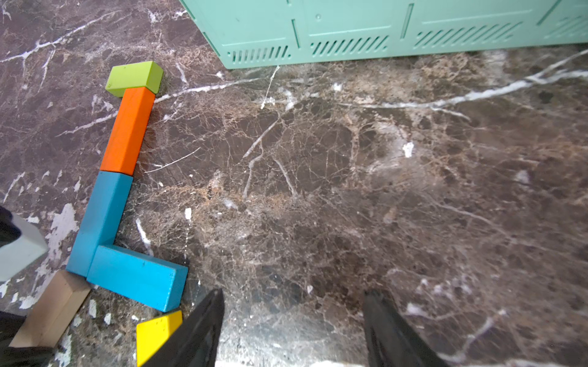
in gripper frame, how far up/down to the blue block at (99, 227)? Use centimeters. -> Down: 3.1 cm.
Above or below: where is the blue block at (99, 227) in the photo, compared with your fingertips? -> Above.
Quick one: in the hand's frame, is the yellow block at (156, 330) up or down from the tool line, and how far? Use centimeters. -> Down: 7.2 cm.
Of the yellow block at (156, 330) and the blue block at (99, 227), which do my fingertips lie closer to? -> The yellow block.
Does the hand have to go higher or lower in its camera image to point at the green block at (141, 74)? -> Up.
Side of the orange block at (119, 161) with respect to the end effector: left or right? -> Left.
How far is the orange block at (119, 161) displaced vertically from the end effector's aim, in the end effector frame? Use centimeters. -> Up: 1.6 cm.
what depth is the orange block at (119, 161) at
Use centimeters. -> 20.2 cm.
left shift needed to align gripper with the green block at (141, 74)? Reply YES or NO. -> YES.
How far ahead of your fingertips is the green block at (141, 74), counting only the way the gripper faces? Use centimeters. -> 18.6 cm.
